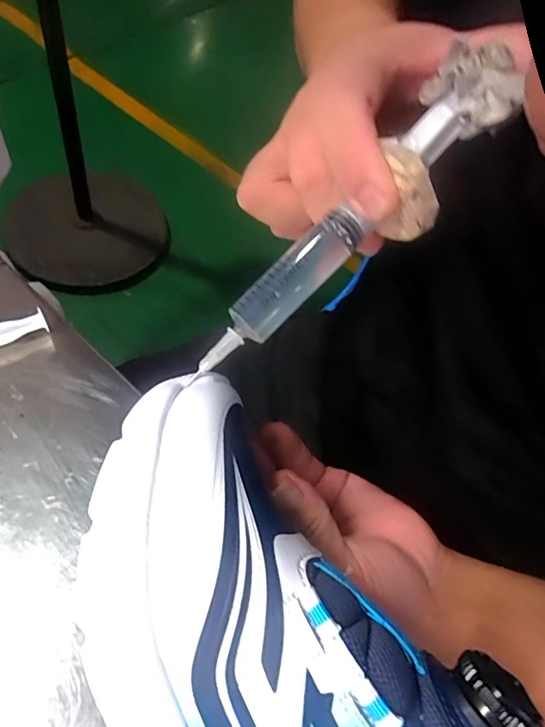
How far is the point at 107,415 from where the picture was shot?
0.977 ft

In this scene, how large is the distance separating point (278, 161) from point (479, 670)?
19.6cm

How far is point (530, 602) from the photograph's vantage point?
241 millimetres

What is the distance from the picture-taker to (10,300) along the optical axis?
32.8 cm

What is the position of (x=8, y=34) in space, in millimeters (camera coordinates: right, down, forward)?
(-760, -946, 1417)

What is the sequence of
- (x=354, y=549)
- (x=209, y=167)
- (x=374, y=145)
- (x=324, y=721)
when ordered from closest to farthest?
(x=324, y=721) → (x=374, y=145) → (x=354, y=549) → (x=209, y=167)

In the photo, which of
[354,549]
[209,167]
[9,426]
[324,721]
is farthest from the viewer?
[209,167]

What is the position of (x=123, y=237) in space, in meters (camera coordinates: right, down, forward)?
(-0.362, -0.306, 1.193)

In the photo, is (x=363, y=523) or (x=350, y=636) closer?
(x=350, y=636)

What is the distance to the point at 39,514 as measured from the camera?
26.2 cm

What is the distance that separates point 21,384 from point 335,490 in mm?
198

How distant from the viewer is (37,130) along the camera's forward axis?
1681 mm

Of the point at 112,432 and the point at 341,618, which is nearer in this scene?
the point at 341,618

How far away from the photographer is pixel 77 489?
0.273 meters

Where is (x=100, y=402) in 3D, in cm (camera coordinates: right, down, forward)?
(-10.5, 2.4, 30.2)

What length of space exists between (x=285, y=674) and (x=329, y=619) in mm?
19

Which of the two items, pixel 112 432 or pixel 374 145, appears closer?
pixel 374 145

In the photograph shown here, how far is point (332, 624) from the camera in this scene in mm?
147

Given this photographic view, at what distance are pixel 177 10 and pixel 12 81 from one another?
2.772 ft

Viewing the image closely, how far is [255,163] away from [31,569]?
224 mm

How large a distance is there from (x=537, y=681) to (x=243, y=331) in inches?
8.14

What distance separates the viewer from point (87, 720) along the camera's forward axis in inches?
8.75

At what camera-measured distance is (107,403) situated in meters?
0.302
